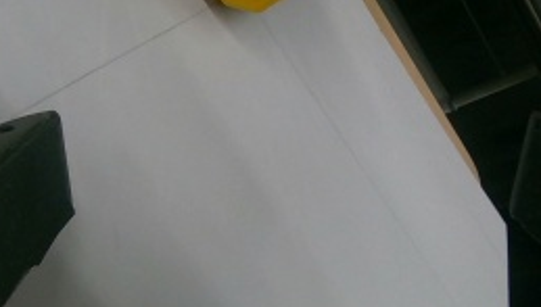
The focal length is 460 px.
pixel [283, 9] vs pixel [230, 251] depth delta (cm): 8.6
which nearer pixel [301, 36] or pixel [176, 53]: pixel [176, 53]
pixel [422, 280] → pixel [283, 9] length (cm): 16.4
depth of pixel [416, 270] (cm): 25.2
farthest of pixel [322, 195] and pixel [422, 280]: pixel [422, 280]
